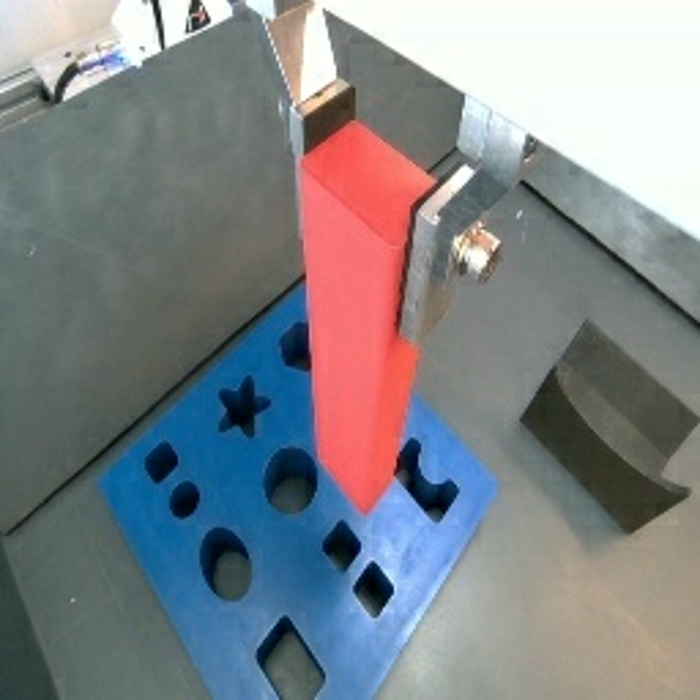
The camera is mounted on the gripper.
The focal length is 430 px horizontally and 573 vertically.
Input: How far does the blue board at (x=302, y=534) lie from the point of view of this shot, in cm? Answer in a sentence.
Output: The z-distance from the camera to the blue board at (x=302, y=534) is 32.2 centimeters.
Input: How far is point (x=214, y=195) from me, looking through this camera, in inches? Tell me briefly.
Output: Point (x=214, y=195) appears at a camera distance of 16.7 inches.
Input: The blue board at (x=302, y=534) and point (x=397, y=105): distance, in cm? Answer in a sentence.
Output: Measured in 3D, the distance from the blue board at (x=302, y=534) to point (x=397, y=105) is 39.2 centimeters.
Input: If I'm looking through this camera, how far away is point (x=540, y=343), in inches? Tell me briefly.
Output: Point (x=540, y=343) has a depth from the camera of 18.4 inches.
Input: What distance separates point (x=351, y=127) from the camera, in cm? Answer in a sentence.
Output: From where the picture was taken, point (x=351, y=127) is about 14.1 centimeters away.
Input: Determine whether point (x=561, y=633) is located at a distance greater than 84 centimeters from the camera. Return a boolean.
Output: false
